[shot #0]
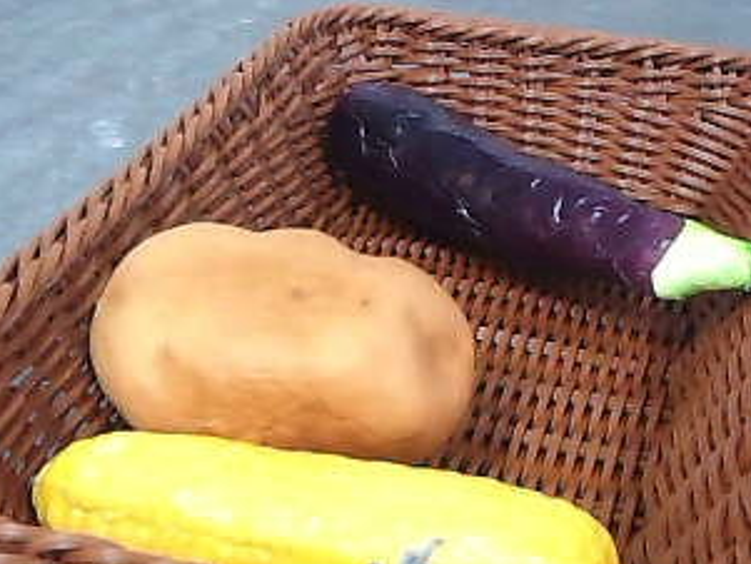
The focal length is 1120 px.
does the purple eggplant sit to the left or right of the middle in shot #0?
right

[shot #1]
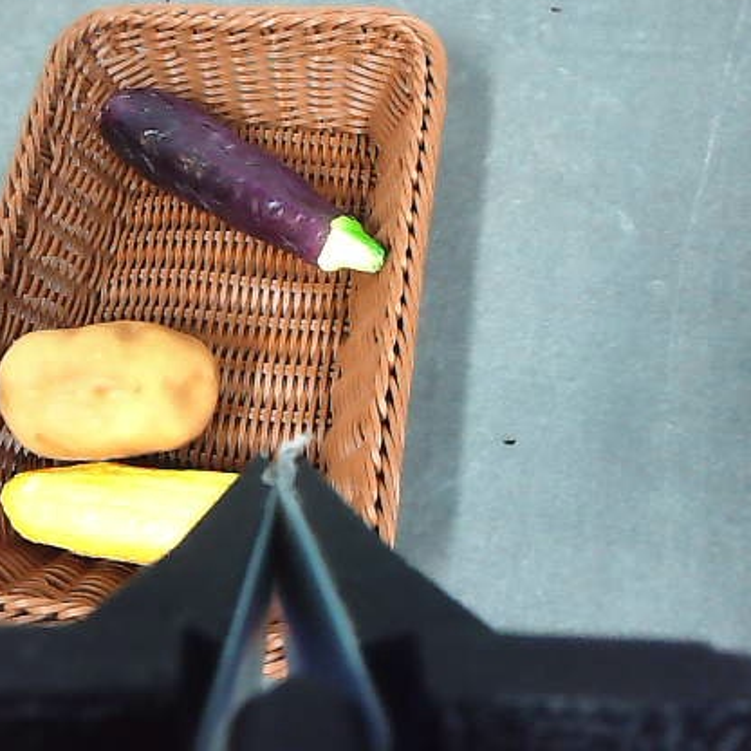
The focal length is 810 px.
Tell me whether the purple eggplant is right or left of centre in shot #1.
left

